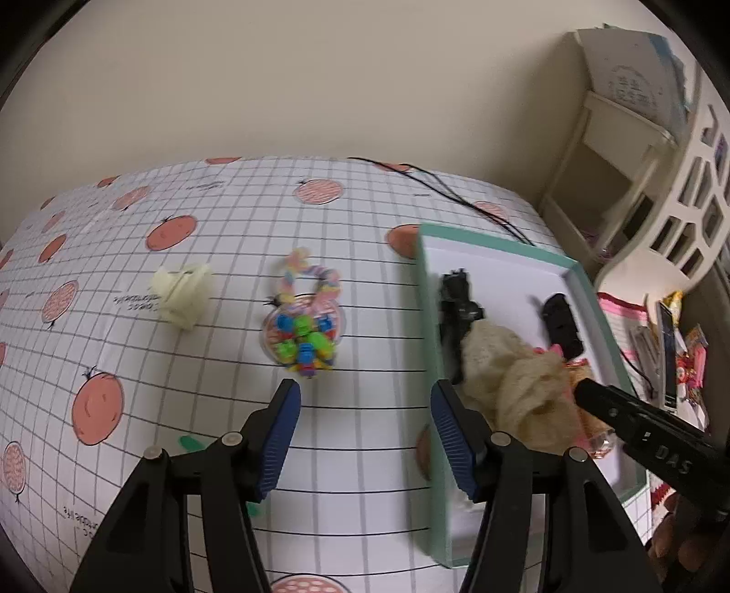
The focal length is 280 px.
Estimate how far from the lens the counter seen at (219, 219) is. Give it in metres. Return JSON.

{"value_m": 0.284}

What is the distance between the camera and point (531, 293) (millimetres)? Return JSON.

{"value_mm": 272}

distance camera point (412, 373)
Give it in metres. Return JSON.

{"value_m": 0.203}

